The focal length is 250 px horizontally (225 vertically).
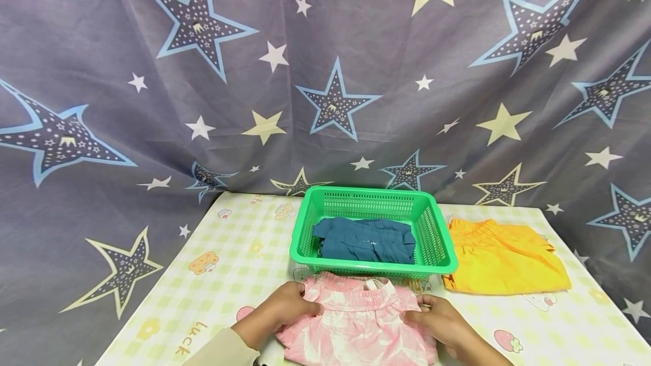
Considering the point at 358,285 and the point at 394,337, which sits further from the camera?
the point at 358,285

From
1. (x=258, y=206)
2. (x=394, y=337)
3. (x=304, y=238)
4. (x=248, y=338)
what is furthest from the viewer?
(x=258, y=206)

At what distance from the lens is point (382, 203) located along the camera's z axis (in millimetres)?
715

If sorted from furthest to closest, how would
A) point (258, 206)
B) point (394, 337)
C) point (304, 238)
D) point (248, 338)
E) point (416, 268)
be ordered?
1. point (258, 206)
2. point (304, 238)
3. point (416, 268)
4. point (394, 337)
5. point (248, 338)

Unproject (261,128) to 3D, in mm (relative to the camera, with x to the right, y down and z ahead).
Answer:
(-181, -153, 621)

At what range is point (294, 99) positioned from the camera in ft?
1.945

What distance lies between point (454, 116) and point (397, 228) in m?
0.326

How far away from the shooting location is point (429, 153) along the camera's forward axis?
71.7 centimetres

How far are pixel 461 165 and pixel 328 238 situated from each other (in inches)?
17.35

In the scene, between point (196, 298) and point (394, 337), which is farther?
point (196, 298)

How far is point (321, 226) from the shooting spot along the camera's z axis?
1.993 feet

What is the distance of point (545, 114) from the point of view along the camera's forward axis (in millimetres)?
550

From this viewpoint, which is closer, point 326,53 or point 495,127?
point 326,53

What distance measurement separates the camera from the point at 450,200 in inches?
30.67

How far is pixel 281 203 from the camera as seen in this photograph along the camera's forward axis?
2.629 ft

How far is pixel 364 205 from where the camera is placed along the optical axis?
726 millimetres

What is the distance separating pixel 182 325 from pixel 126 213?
27.4cm

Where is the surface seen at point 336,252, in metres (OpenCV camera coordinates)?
(0.006, 0.172, 0.554)

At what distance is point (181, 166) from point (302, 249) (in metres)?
0.381

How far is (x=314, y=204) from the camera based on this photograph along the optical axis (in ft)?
2.268

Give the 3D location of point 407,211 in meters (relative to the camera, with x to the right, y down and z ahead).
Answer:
(0.212, 0.090, 0.711)

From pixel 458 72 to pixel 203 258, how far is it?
0.749 m

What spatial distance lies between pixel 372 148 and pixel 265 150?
0.974ft
